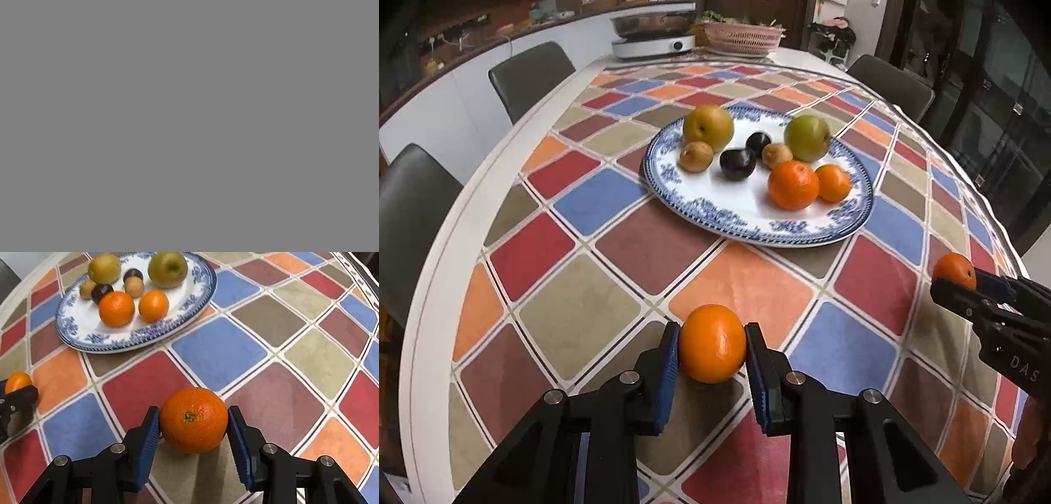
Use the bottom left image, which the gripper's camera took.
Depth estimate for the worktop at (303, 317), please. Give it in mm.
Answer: 207
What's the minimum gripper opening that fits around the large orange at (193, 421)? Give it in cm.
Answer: 3.8
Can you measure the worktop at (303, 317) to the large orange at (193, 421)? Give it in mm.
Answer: 188
